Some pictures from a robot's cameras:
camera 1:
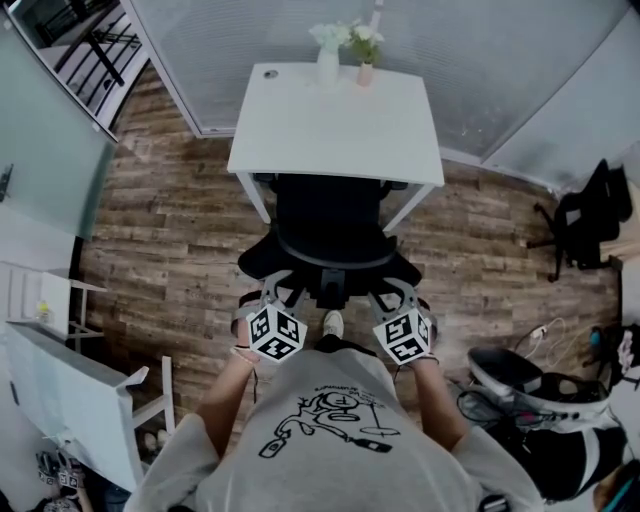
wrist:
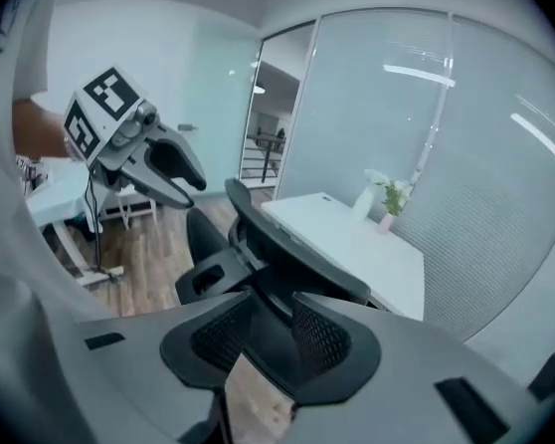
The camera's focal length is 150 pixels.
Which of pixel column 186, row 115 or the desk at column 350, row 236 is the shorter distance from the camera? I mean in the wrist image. the desk at column 350, row 236
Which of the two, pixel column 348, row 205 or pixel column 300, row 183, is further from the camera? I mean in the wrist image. pixel column 300, row 183
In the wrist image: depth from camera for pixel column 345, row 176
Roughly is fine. approximately 977 millimetres
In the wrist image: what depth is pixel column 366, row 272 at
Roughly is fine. approximately 466 millimetres
